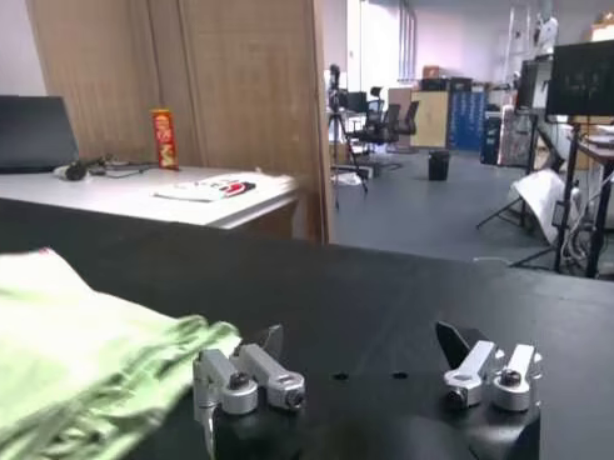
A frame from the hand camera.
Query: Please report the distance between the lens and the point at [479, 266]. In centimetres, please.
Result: 57.6 centimetres.
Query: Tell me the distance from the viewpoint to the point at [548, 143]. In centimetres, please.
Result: 345.4 centimetres.
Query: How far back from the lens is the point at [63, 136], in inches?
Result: 61.1 inches.
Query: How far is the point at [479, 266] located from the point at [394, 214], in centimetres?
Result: 333.7 centimetres.
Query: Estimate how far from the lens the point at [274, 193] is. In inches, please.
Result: 45.7 inches.
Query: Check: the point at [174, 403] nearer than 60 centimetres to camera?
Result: Yes.
